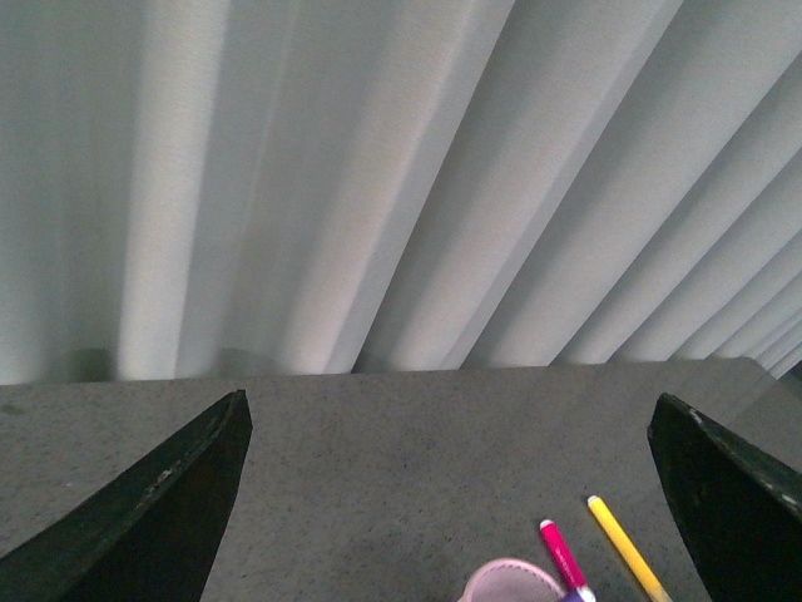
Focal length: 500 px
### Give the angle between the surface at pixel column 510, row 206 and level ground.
86 degrees.

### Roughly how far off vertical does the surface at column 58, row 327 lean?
0 degrees.

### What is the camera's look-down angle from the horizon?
31 degrees.

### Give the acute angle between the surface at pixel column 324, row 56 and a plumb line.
4 degrees.

